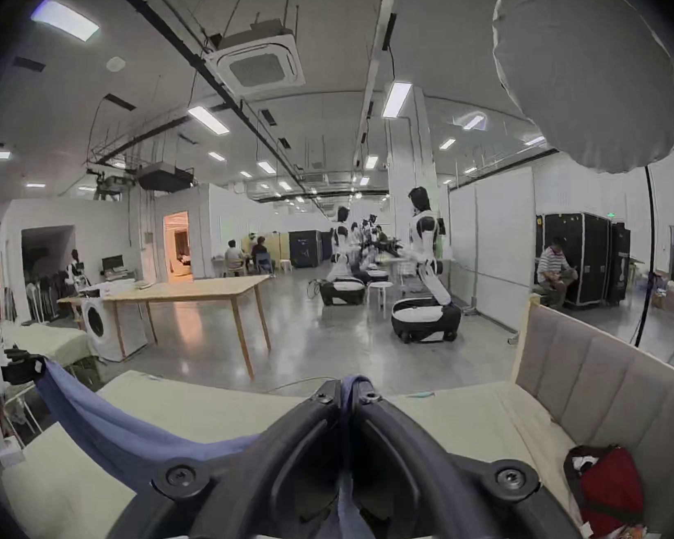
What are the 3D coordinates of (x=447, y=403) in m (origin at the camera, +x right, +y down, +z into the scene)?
(0.409, 0.494, 0.707)

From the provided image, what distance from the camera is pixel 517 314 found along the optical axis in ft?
6.469

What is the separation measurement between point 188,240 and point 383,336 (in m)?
6.691

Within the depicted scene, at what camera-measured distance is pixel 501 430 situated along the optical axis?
1.626 feet

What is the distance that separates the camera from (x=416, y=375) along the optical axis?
1631 millimetres

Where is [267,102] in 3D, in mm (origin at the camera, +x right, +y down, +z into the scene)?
(-1968, -4677, 5300)

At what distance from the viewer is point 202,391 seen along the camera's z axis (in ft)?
2.740

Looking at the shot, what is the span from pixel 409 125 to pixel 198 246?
680.9cm

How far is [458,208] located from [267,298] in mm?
3845

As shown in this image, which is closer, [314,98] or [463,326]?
[463,326]

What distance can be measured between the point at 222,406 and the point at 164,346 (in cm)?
231.6

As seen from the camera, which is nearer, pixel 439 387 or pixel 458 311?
pixel 439 387

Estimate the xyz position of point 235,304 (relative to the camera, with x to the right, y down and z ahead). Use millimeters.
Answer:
(-763, 253, 1627)

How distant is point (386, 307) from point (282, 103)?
20.048 feet

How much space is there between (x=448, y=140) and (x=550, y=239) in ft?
18.429

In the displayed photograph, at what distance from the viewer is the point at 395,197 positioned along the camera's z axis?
543.9 centimetres

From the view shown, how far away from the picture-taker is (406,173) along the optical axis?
529.3cm

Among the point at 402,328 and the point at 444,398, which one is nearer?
the point at 444,398

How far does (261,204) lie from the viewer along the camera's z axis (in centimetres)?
816.6

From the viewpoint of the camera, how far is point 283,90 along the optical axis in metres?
4.822

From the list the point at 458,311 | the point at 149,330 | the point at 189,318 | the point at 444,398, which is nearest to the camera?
the point at 444,398

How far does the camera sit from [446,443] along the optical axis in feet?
1.698

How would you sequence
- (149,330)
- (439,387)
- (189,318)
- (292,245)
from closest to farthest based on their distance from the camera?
(439,387), (149,330), (189,318), (292,245)
